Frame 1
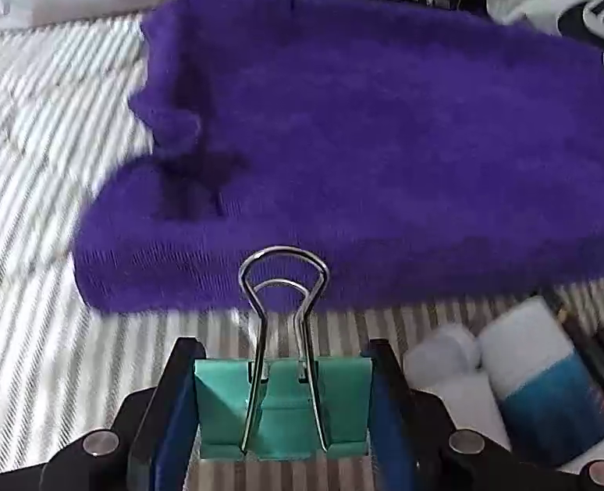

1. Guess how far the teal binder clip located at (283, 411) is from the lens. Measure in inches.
4.1
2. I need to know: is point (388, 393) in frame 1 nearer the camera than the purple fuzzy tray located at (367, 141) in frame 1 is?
Yep
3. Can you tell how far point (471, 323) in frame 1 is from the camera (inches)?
7.8
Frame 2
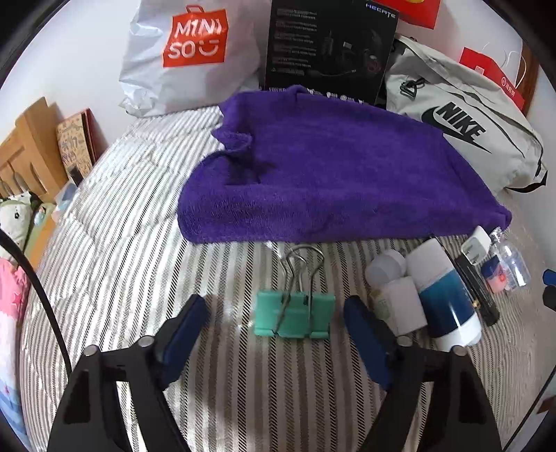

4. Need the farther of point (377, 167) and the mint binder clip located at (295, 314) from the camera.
point (377, 167)
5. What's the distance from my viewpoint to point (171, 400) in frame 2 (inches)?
3.2
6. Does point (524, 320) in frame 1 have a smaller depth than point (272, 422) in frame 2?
Nope
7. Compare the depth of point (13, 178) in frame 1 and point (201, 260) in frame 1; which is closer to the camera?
point (201, 260) in frame 1
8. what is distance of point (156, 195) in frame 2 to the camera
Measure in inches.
6.5
